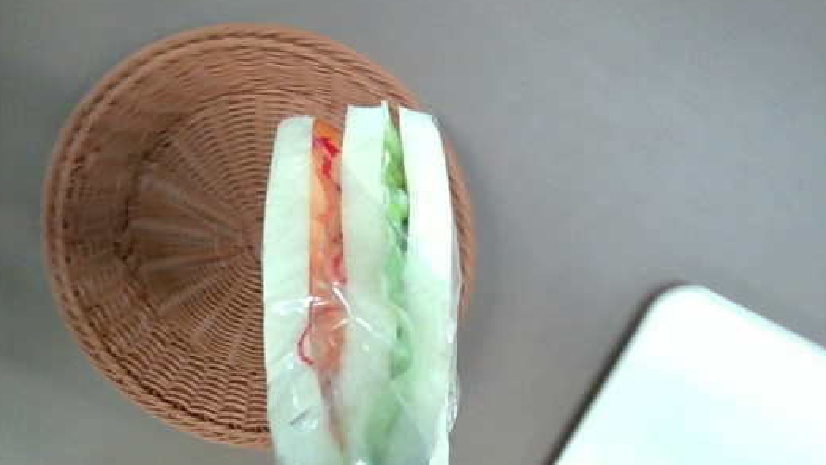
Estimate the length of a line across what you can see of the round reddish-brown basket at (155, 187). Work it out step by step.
Actual size ~ 27.7 cm
Opposite edges: (121, 389), (282, 26)
Size in pixels = sqrt((282 - 121)**2 + (389 - 26)**2) = 397 px
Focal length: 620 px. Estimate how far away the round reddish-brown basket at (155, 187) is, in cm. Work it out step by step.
Distance = focal length * actual size / size in pixels = 620 * 27.7 / 397 = 43.3 cm
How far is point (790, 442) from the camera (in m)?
0.508
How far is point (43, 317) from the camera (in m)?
0.483
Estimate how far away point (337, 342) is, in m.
0.129
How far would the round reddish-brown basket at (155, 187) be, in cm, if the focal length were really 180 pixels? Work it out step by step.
Distance = focal length * actual size / size in pixels = 180 * 27.7 / 397 = 12.6 cm
